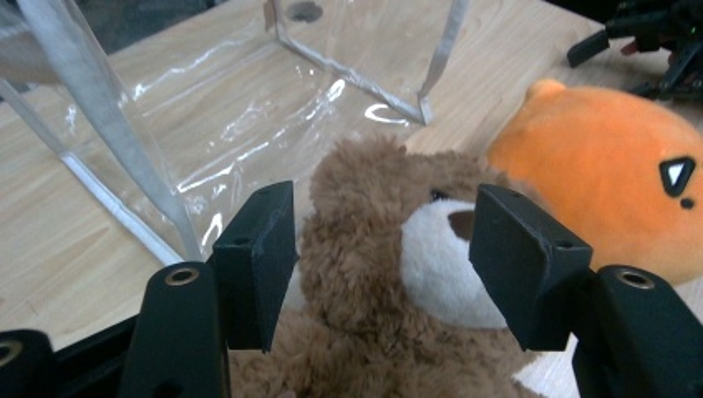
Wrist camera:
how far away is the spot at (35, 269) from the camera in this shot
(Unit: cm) Its depth is about 24.7 centimeters.
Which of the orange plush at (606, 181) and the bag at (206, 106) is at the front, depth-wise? The orange plush is closest.
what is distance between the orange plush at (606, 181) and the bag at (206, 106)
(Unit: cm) Somewhere around 32.4 centimeters.
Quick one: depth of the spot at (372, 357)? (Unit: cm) Its depth is about 14.3 centimeters.
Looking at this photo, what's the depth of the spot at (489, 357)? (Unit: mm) Somewhere near 141 millimeters.
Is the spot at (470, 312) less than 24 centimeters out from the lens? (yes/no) Yes
